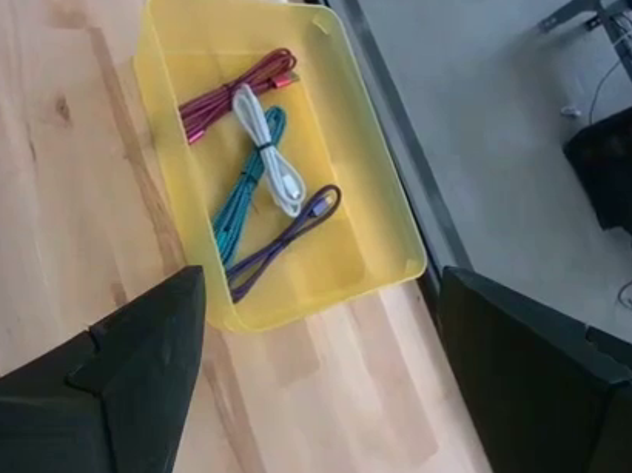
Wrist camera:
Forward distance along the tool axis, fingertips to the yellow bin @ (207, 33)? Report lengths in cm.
Approx. 36.0 centimetres.
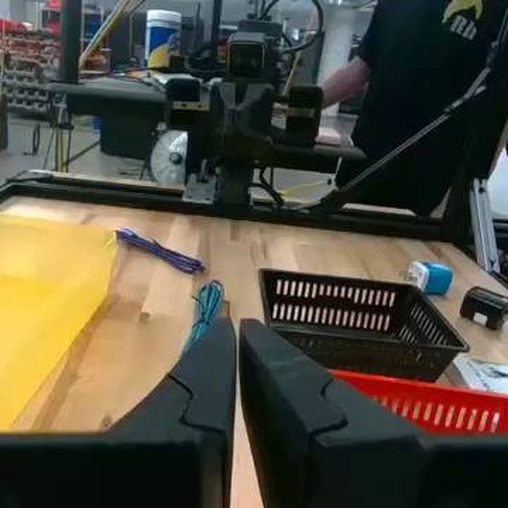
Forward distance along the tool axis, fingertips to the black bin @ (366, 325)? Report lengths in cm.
Approx. 32.2 centimetres.
